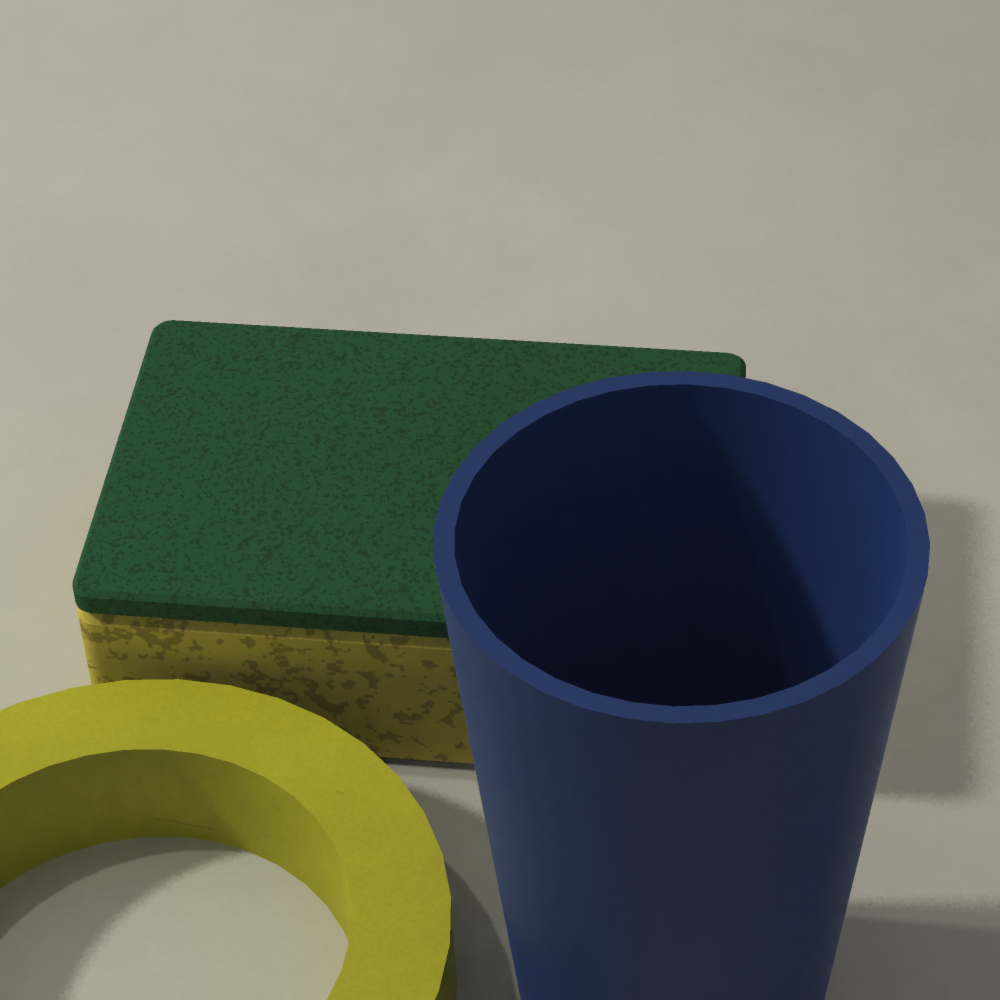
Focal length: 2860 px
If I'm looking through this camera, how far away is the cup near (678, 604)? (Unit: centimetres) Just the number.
45.3
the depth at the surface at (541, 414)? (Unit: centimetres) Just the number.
42.2
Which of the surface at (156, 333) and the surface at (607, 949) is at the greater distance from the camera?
surface at (156, 333)
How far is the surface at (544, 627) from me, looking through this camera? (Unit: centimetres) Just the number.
44.5
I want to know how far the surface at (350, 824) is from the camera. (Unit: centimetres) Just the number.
48.4
